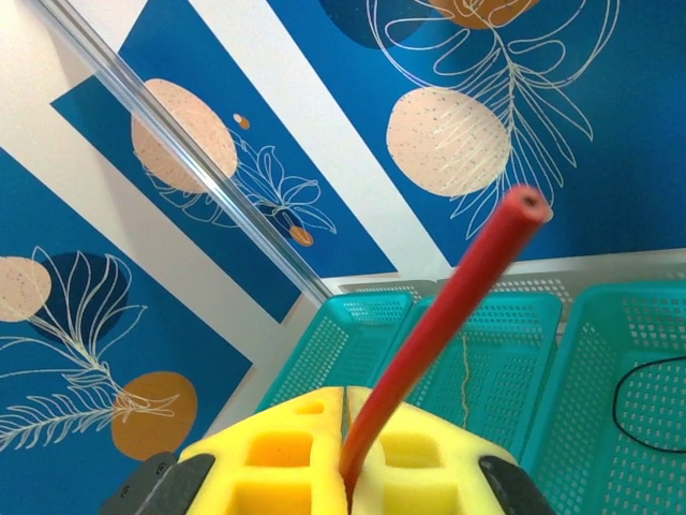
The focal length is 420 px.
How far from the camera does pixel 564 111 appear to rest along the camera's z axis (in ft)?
1.478

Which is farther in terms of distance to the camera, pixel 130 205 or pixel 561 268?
pixel 130 205

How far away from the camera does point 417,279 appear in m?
0.828

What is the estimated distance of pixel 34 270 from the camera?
68.9cm

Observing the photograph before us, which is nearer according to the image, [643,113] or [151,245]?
[643,113]

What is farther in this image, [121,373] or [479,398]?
[121,373]

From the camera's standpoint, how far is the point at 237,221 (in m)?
0.932

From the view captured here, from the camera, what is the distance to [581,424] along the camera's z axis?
1.667 ft

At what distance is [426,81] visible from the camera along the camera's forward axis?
1.659 ft

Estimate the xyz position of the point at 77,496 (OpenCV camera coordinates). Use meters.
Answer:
(-0.440, 0.399, 0.697)

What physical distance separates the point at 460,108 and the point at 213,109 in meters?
0.449

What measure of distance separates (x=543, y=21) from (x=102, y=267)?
758 millimetres

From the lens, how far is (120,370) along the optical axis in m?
0.757

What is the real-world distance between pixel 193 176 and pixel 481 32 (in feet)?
2.093

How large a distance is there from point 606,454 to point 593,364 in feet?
0.350

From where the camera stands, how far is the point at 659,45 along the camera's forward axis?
36.9 centimetres

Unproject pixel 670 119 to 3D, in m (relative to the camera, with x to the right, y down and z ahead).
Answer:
(0.321, -0.134, 0.407)

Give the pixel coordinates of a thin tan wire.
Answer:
[467, 372]
